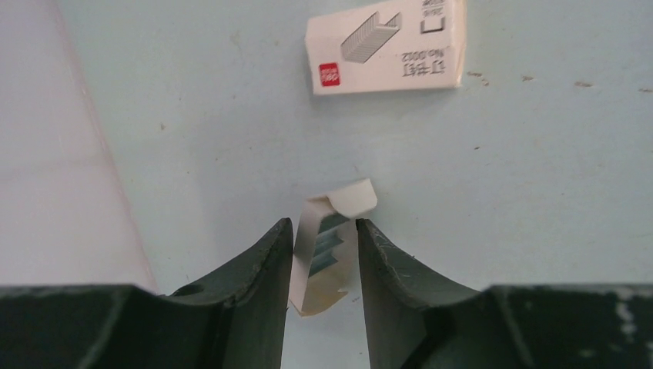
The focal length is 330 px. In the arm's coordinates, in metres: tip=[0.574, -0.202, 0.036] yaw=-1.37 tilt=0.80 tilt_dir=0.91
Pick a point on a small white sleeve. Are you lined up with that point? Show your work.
Small white sleeve: pixel (343, 201)
Where the gripper would land if lowered vertically: (324, 225)
Gap right in the image ≈ 0.010 m
Gap up in the image ≈ 0.013 m
Image right, in the arm's axes = (cos(yaw), sin(yaw)) = (cos(-1.37), sin(-1.37)) = (0.199, -0.980)
Image up, in the arm's axes = (-sin(yaw), cos(yaw)) = (0.980, 0.199)
Move = gap right × image right + gap up × image up = 0.010 × (0.199, -0.980) + 0.013 × (0.980, 0.199) = (0.015, -0.007) m
New position = tip + move = (0.574, -0.202) + (0.015, -0.007) = (0.589, -0.209) m
Distance to move = √(0.015² + (-0.007)²) = 0.017 m
Lined up (within 0.02 m)? 0.017 < 0.02, so yes
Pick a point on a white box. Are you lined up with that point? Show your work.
White box: pixel (385, 46)
Where the gripper would land if lowered vertically: (324, 225)
Gap right in the image ≈ 0.028 m
Gap up in the image ≈ 0.073 m
Image right, in the arm's axes = (cos(yaw), sin(yaw)) = (cos(-1.37), sin(-1.37)) = (0.199, -0.980)
Image up, in the arm's axes = (-sin(yaw), cos(yaw)) = (0.980, 0.199)
Move = gap right × image right + gap up × image up = 0.028 × (0.199, -0.980) + 0.073 × (0.980, 0.199) = (0.077, -0.013) m
New position = tip + move = (0.574, -0.202) + (0.077, -0.013) = (0.651, -0.215) m
Distance to move = √(0.077² + (-0.013)²) = 0.078 m
Lined up (within 0.02 m)? 0.078 ≥ 0.02, so no
